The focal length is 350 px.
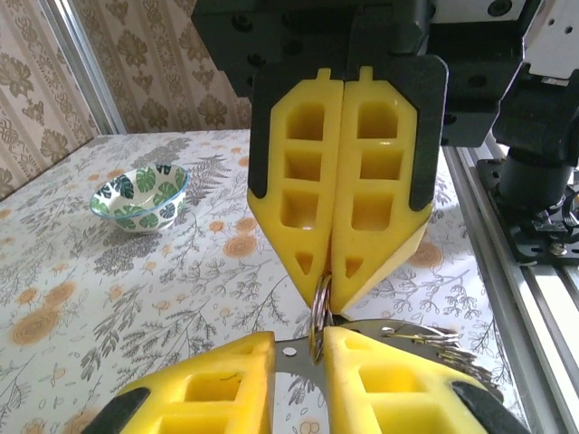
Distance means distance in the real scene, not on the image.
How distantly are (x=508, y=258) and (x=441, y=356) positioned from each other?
300 millimetres

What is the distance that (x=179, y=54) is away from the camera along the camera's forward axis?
692mm

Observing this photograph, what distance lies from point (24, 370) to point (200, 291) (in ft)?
0.535

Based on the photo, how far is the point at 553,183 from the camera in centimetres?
36.1

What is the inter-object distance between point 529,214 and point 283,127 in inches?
15.00

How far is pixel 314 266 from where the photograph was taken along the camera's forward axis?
0.321ft

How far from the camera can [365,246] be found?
0.095 meters

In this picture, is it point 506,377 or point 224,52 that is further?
point 506,377

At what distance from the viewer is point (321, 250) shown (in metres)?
0.097

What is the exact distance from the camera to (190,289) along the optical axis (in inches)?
14.40

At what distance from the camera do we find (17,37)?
24.24 inches

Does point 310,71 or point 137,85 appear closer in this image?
point 310,71

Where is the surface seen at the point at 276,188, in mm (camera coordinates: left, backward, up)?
(5, -101, 8)

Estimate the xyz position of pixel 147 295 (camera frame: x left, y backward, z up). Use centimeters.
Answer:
(15.2, -36.7, -8.1)

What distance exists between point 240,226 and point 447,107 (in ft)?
1.123

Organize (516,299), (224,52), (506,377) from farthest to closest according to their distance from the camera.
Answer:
(516,299), (506,377), (224,52)

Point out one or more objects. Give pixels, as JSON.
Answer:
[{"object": "split ring", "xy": [319, 312]}, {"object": "band", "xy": [399, 327]}]

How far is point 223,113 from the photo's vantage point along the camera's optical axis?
752 mm
